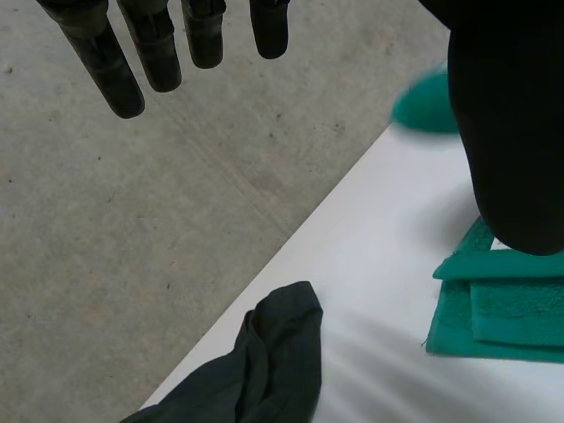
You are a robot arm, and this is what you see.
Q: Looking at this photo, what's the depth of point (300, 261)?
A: Estimated at 0.582 meters.
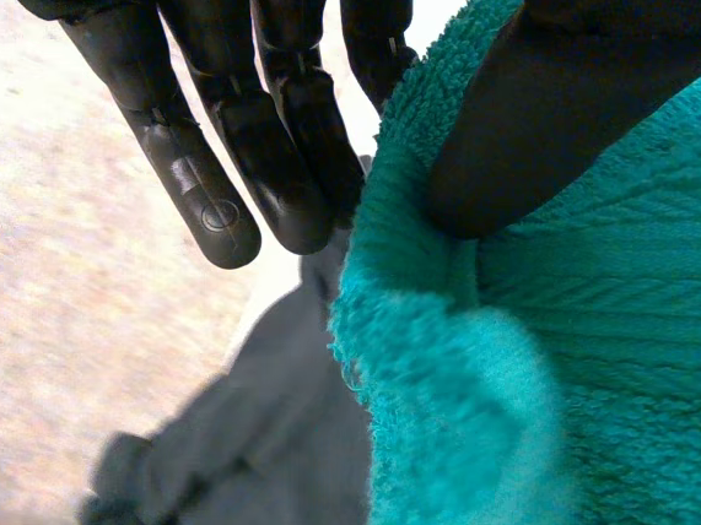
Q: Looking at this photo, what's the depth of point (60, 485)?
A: Estimated at 0.542 meters.
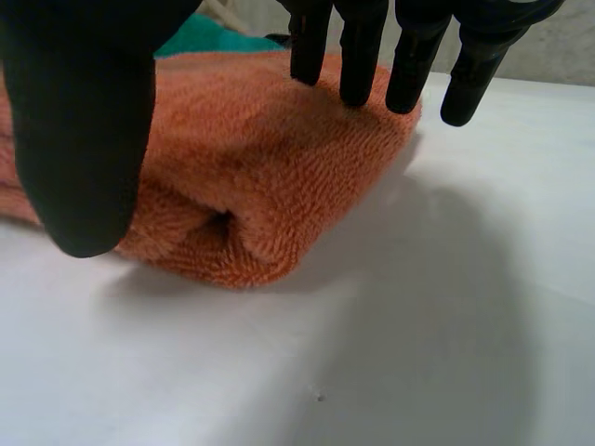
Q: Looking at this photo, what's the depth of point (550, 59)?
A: Estimated at 0.517 meters.
